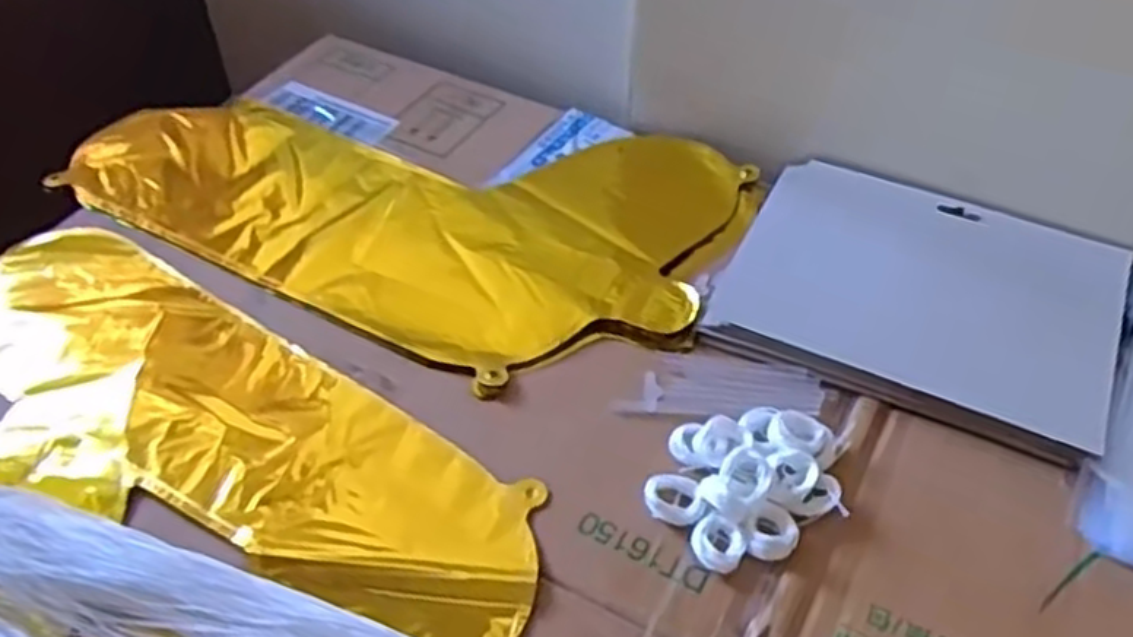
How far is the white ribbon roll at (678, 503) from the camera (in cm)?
46.2
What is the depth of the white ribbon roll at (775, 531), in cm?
44.4
